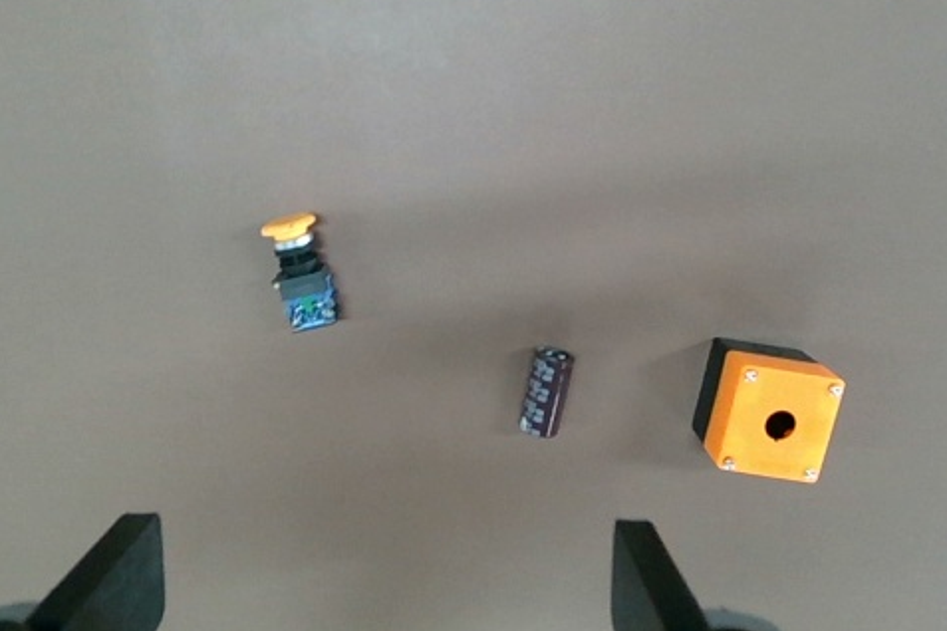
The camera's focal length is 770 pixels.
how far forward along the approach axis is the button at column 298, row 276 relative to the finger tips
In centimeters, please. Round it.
38 cm along the approach axis.
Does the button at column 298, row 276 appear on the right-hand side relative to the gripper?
No
